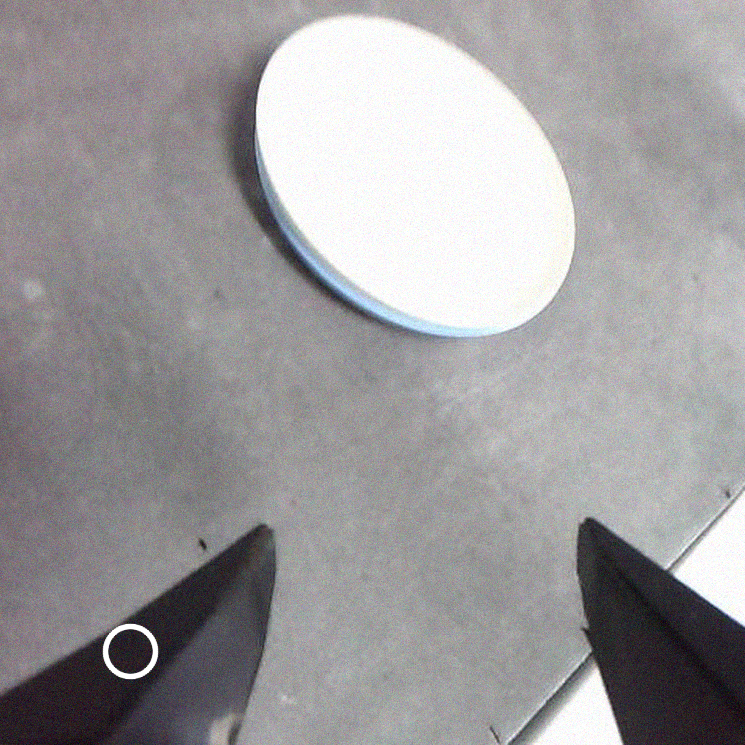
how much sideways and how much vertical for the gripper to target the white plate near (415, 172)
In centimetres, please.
left by 1.0, then up by 3.4
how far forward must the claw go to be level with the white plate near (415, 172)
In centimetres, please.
35.9
